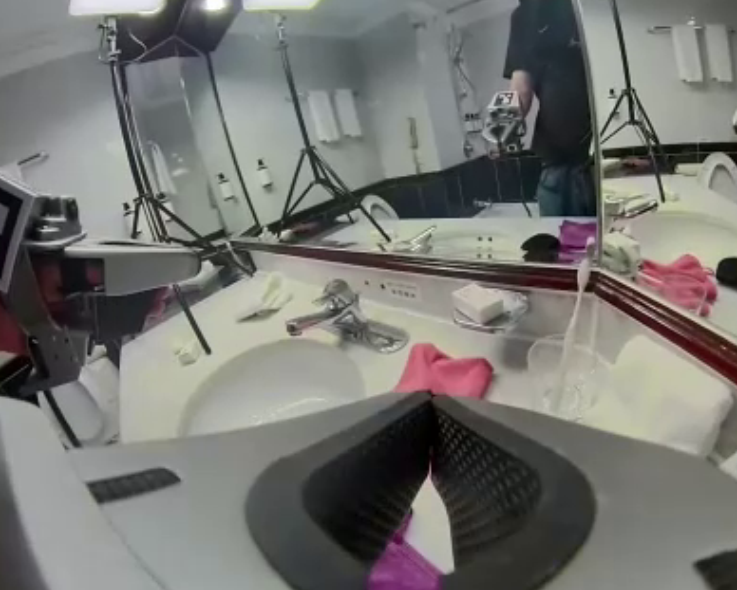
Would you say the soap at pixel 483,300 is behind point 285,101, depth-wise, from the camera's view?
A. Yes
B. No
B.
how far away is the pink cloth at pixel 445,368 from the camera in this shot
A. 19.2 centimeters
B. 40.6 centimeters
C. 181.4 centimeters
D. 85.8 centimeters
B.
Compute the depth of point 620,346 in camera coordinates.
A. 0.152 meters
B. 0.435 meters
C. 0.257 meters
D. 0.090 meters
C.
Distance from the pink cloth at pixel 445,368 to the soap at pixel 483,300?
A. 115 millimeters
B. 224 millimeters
A.
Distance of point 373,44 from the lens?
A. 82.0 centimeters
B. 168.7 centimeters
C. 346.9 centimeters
B.
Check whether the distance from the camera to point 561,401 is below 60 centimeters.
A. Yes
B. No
A.
